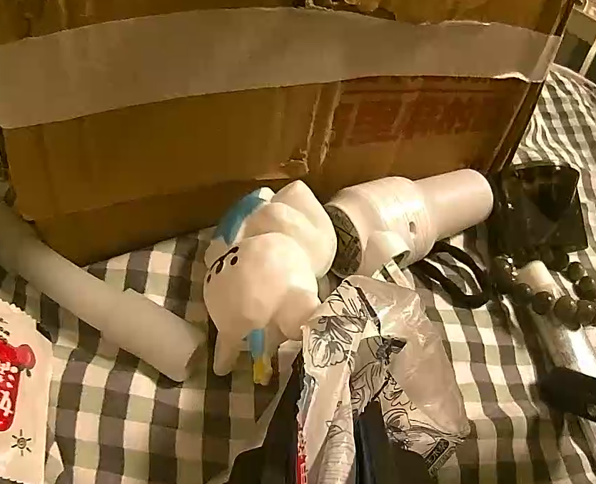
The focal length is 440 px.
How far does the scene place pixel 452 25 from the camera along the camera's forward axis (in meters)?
0.153

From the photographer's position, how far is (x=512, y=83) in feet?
0.643

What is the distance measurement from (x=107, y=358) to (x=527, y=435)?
0.561ft

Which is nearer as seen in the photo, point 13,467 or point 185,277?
point 13,467

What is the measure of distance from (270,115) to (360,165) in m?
0.060

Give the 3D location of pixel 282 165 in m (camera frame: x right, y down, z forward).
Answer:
(-0.006, -0.031, 0.174)

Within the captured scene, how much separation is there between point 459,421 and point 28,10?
167mm

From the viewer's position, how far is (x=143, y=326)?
0.156 metres

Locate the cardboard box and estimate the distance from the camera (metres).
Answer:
(258, 80), 0.141 metres

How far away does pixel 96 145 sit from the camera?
134 mm

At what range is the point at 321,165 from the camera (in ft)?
0.608

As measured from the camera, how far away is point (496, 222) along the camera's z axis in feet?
0.743

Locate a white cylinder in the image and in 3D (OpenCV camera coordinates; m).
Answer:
[79, 286], at (-0.086, 0.015, 0.158)

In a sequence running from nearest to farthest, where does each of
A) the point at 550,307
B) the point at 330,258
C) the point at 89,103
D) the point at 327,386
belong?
the point at 327,386, the point at 89,103, the point at 330,258, the point at 550,307

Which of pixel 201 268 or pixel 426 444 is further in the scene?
pixel 201 268

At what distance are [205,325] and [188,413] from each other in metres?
0.037

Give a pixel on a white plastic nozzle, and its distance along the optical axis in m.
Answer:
(415,222), 0.184 m

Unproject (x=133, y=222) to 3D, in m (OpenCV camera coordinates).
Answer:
(-0.066, -0.009, 0.168)

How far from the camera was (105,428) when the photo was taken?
0.132m

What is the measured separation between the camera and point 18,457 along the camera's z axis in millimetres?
108

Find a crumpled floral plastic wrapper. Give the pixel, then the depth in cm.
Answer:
(343,457), 9.2 cm
